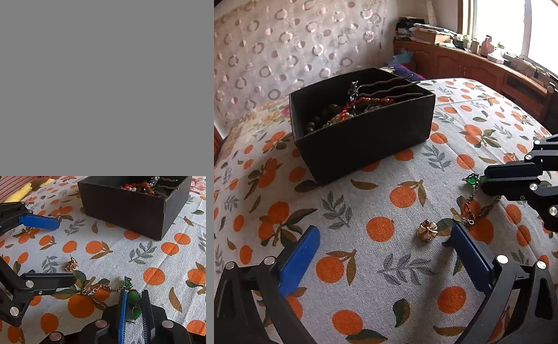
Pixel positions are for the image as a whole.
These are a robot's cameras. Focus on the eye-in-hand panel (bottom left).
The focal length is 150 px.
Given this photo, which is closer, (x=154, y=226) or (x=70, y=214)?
(x=154, y=226)

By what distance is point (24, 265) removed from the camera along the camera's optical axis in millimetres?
186

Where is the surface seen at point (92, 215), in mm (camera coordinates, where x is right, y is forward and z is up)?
(-17, 218, 66)

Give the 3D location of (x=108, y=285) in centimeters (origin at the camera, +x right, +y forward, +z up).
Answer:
(0.5, 14.3, -2.4)

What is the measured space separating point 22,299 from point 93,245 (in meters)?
0.106

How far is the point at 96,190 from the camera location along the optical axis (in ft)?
0.562

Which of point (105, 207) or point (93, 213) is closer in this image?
point (105, 207)

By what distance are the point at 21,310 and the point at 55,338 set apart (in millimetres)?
43

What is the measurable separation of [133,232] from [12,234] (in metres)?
0.228

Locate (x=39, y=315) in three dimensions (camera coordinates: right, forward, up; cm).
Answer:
(-6.7, 13.5, -5.5)

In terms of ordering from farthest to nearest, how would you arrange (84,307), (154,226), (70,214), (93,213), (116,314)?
(70,214) → (93,213) → (154,226) → (84,307) → (116,314)

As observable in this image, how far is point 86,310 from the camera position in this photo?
0.130 meters

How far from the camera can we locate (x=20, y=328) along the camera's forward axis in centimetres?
12.8

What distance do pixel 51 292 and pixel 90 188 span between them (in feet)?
0.435

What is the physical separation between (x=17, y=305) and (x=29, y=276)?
0.093ft

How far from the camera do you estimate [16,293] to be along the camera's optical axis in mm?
101

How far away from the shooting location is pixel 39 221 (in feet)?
0.611

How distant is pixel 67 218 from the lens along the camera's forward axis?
0.770 feet

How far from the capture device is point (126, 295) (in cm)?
11.1

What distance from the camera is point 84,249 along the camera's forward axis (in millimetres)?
180

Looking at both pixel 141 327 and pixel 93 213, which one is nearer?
pixel 141 327

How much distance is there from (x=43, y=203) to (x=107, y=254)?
228 mm

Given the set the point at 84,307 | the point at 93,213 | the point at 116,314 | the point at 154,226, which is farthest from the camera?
the point at 93,213
